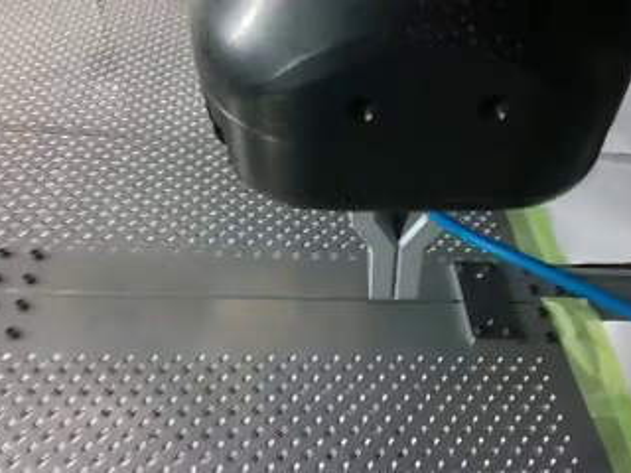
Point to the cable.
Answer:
[596,300]

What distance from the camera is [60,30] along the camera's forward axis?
853mm

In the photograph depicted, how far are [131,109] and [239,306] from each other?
0.324 metres

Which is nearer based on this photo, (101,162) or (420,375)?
(420,375)

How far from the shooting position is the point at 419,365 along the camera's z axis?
0.549 meters

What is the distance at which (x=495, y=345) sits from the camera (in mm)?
573

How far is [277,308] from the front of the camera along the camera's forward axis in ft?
1.894

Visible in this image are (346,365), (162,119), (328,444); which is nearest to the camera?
(328,444)

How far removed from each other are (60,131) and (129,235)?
0.184m

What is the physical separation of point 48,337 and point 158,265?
0.118 m

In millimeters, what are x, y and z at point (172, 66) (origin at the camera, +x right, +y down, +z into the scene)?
(-191, -228, 826)

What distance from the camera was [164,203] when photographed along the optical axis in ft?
2.147

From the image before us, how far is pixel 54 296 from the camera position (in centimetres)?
56.2

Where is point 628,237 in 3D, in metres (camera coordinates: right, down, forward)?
(0.373, 0.001, 0.699)

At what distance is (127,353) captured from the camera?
529 millimetres

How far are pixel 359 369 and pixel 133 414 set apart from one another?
19.6cm

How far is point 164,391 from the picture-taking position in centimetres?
51.2

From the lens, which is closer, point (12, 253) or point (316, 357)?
point (316, 357)
